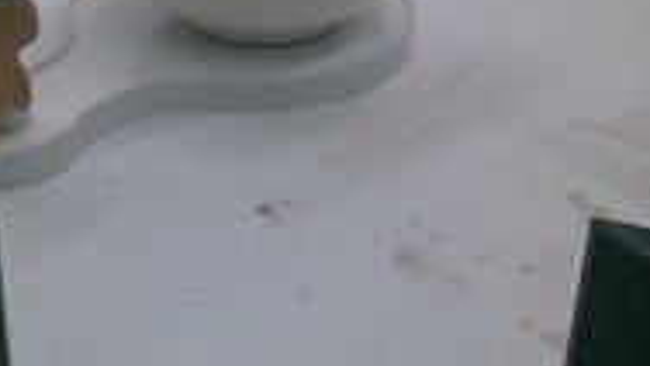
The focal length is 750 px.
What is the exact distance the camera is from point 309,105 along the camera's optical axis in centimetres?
32.6

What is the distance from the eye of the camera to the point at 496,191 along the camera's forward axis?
0.288 metres

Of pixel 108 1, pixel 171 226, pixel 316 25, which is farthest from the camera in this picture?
pixel 108 1

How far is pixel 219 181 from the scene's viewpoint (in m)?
0.277

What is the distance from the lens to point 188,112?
1.031 feet

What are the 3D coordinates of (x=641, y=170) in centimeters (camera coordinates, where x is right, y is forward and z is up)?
(12.0, 30.9, 0.4)

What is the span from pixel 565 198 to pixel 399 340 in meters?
0.102

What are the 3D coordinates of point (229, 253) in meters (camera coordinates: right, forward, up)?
(-0.032, 0.243, -0.023)

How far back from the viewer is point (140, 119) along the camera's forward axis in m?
0.305

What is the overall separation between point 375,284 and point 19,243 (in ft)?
0.383

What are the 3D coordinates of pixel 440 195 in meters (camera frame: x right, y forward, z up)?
(0.041, 0.283, -0.005)

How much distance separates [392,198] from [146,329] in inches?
4.19

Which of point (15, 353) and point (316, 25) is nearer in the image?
point (15, 353)

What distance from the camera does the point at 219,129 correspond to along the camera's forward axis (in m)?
0.305

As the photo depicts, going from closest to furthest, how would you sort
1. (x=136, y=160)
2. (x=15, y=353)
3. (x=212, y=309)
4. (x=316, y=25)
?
1. (x=15, y=353)
2. (x=212, y=309)
3. (x=136, y=160)
4. (x=316, y=25)

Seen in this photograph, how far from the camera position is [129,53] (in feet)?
1.072

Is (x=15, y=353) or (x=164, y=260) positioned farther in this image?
(x=164, y=260)

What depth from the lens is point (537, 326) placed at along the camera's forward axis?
0.232 m

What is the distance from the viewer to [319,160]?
0.966ft

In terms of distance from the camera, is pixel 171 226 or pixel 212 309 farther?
pixel 171 226

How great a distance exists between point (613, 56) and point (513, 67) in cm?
5.6

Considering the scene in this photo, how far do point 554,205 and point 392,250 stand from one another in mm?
69

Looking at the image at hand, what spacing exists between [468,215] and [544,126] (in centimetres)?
7.8
